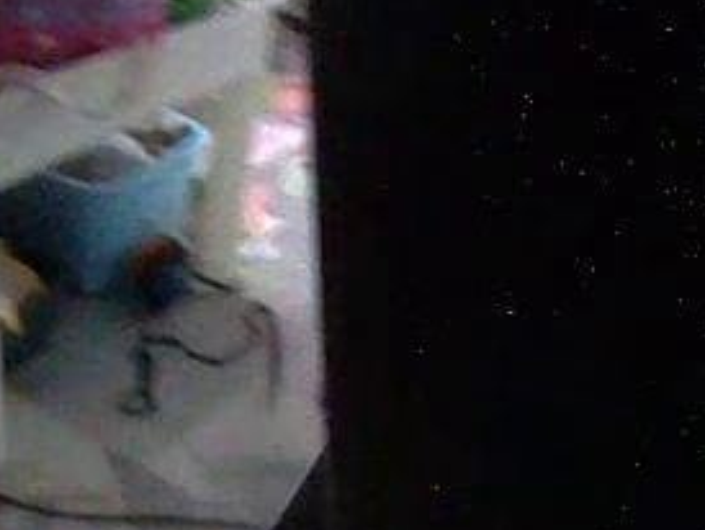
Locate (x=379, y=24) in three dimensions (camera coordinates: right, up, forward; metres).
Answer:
(0.002, 0.014, 0.062)

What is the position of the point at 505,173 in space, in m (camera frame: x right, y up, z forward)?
(0.009, 0.005, 0.063)

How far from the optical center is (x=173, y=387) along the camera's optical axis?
1.231m

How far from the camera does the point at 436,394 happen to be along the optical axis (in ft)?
0.211

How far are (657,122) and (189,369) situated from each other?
1.225 m

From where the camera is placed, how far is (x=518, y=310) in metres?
0.062

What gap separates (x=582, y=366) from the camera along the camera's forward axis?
0.062 metres

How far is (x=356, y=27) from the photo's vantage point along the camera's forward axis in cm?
6.2

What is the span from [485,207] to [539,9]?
0.040 feet

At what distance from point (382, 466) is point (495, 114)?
0.074 ft

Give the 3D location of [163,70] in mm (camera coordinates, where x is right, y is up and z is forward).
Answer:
(-183, 191, 1064)

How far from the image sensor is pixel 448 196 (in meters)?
0.063

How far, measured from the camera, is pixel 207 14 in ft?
3.595

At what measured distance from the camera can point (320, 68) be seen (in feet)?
0.209

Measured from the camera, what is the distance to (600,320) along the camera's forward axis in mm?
61

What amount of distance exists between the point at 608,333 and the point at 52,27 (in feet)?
3.067
